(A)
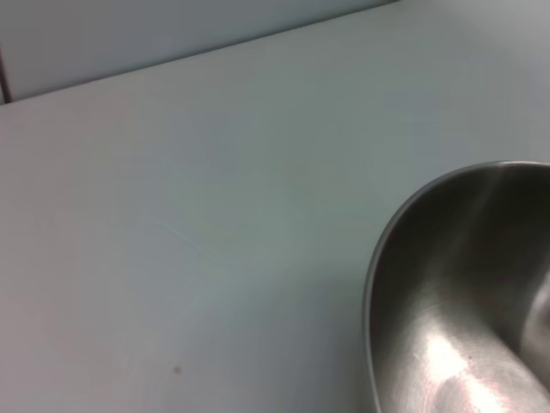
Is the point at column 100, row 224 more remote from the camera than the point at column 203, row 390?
yes
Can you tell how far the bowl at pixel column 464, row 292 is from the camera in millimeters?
The distance from the camera to the bowl at pixel column 464, row 292 is 270 mm.
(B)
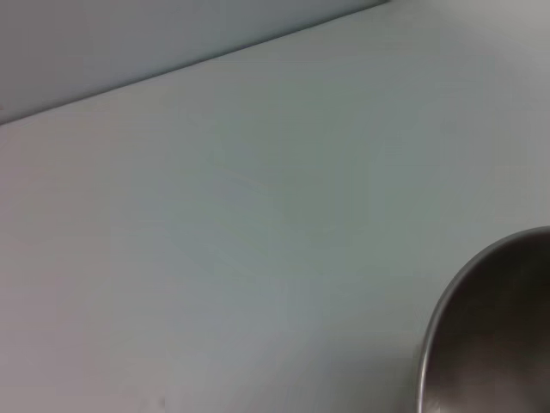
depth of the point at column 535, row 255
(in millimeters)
Seen from the camera, the point at column 535, row 255 lies at a depth of 245 mm.
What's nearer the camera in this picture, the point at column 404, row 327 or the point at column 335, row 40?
Of the two, the point at column 404, row 327 and the point at column 335, row 40, the one nearest the camera is the point at column 404, row 327.
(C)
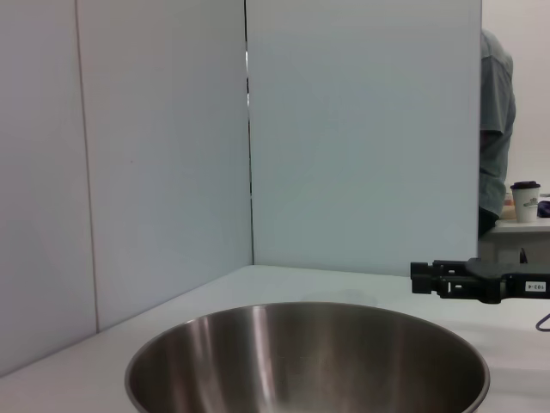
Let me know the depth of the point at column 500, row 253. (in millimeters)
Judging by eye, the point at column 500, row 253 is 1606 mm from the camera.
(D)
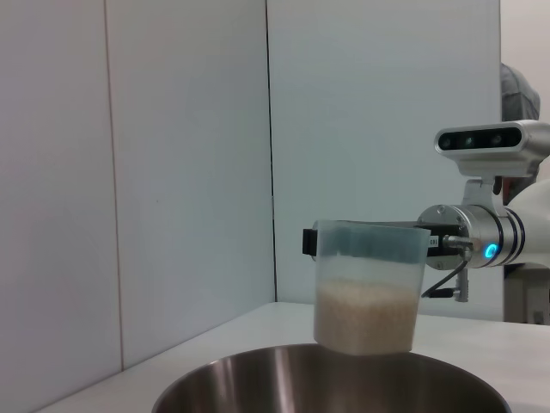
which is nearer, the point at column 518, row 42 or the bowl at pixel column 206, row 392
Depth-wise, of the point at column 518, row 42 and the bowl at pixel column 206, row 392, the nearer is the bowl at pixel column 206, row 392.
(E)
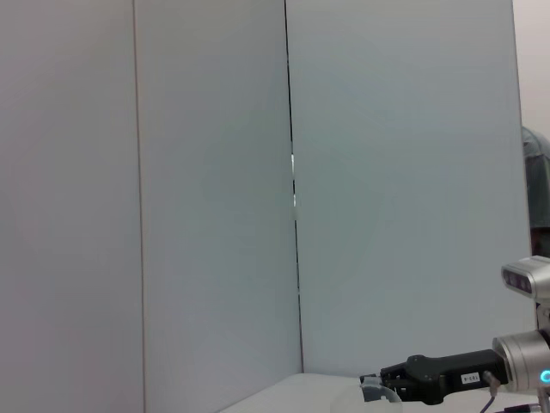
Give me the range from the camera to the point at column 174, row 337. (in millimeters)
The camera sees the point at column 174, row 337 at a depth of 695 mm.
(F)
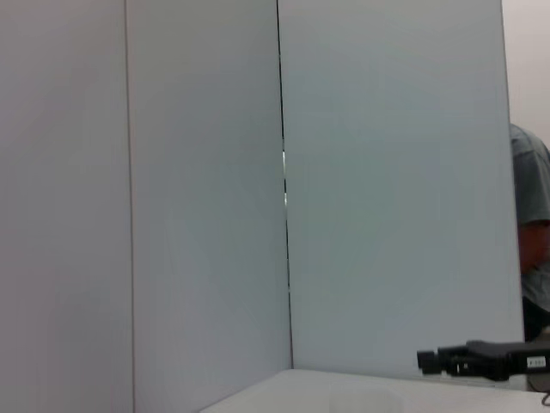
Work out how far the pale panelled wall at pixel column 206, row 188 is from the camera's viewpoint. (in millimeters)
Measured from the camera, the pale panelled wall at pixel column 206, row 188 is 793 mm away.
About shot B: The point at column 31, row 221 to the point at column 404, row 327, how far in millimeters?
Measured point to point, the point at column 31, row 221 and the point at column 404, row 327 are 218 mm apart.
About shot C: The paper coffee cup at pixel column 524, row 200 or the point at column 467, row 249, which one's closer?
In the depth comparison of the point at column 467, row 249 and the paper coffee cup at pixel column 524, row 200, the closer one is the point at column 467, row 249.
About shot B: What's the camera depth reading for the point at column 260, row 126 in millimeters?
The point at column 260, row 126 lies at roughly 371 mm from the camera.
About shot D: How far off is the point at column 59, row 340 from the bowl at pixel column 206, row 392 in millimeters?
The real-world distance between the bowl at pixel column 206, row 392 and the point at column 59, row 340 is approximately 263 mm.
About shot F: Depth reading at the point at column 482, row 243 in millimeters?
The distance between the lens and the point at column 482, row 243 is 816 mm.
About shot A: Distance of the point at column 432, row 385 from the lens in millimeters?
The camera depth at the point at column 432, row 385 is 253 mm.
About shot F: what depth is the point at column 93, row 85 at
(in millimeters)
In camera coordinates, the point at column 93, row 85 has a depth of 622 mm.
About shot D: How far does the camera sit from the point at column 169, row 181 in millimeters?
The camera's distance to the point at column 169, row 181 comes out to 730 mm.
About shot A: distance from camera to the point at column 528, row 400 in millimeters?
From where the picture was taken, the point at column 528, row 400 is about 260 mm away.
